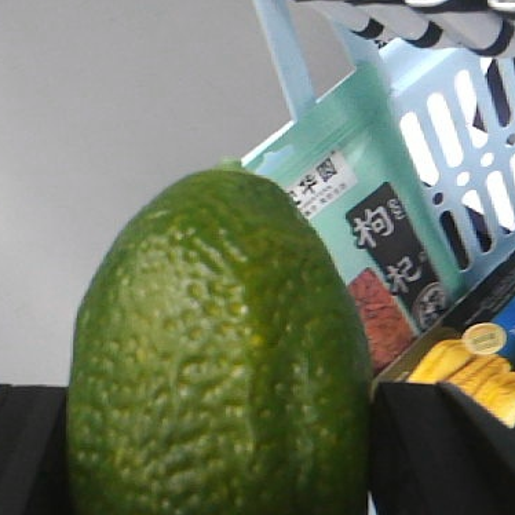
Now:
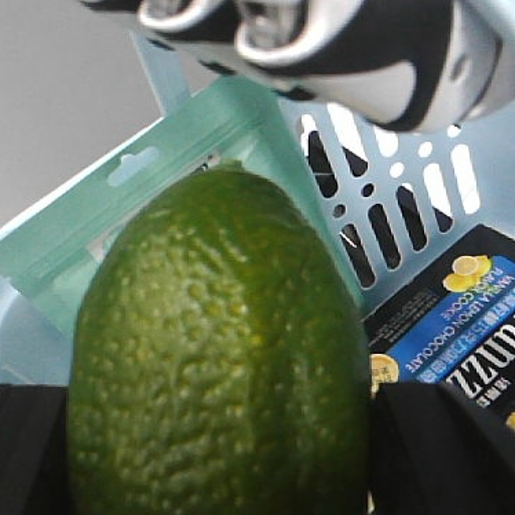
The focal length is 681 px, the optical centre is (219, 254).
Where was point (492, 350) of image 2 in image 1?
out of view
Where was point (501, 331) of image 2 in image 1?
out of view
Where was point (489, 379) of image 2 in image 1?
out of view
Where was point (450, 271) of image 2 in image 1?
out of view
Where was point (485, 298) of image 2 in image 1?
out of view
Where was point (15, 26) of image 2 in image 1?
[77, 81]
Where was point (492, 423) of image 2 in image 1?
on the gripper
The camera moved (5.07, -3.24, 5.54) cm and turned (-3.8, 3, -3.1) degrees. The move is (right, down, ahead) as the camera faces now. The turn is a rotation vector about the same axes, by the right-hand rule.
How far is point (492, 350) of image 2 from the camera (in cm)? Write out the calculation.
Match in image 1: out of view, so can't triangulate
Depth ≈ 34.5 cm
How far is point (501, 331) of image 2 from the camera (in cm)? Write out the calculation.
Match in image 1: out of view, so can't triangulate
Depth ≈ 34.9 cm
